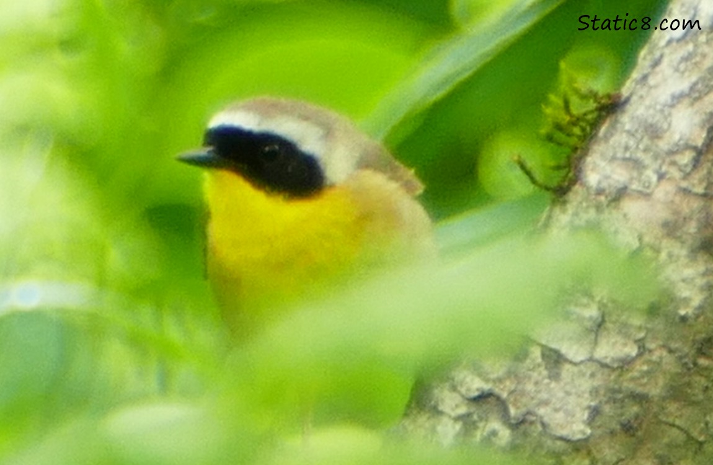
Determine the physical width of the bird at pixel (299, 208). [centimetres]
4.3 centimetres
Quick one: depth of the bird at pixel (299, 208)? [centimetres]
34.1 centimetres
